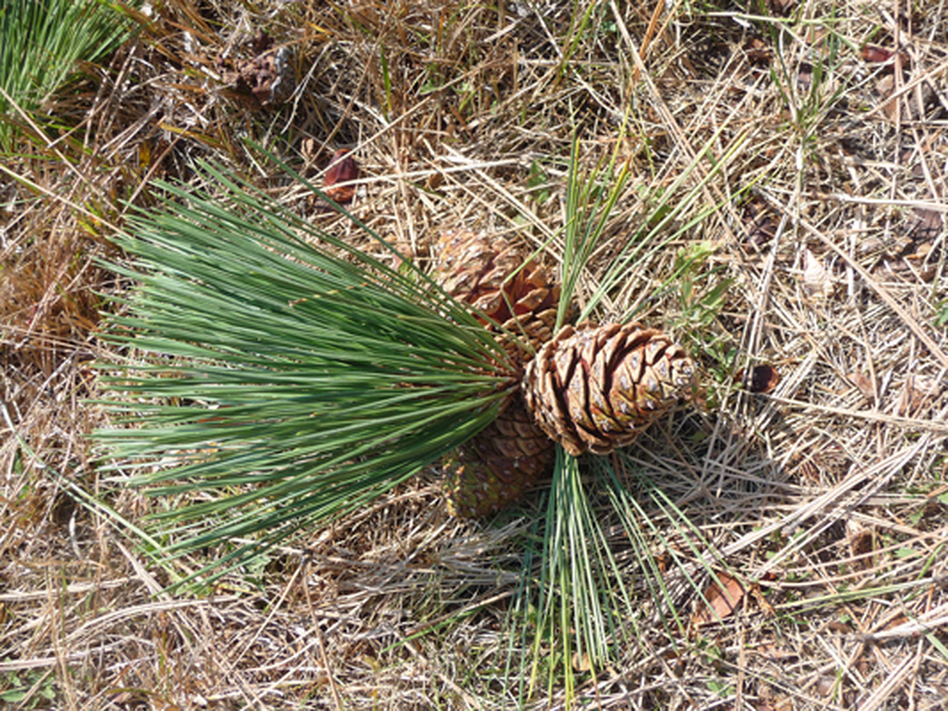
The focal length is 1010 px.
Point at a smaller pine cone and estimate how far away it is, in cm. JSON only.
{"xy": [605, 384], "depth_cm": 51.6}
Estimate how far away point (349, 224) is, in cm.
67.1
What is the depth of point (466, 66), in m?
0.66
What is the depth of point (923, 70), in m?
0.57
